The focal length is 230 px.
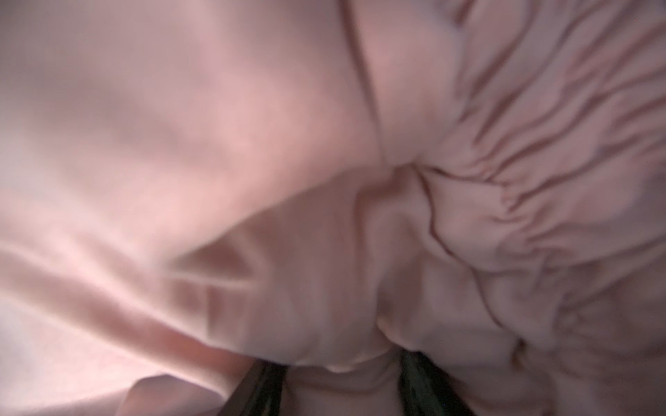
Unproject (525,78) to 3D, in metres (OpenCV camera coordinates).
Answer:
(0.047, -0.032, 0.059)

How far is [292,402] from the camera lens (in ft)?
0.286

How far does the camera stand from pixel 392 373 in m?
0.090

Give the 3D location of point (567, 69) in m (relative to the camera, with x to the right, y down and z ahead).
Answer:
(0.057, -0.034, 0.058)

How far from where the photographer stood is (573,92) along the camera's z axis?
2.30 inches

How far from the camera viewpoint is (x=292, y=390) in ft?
0.291

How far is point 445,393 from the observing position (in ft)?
0.216

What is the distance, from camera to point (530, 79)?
5.9 centimetres

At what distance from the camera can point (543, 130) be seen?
0.198 feet

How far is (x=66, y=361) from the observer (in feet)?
0.276

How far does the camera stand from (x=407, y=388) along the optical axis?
0.083m
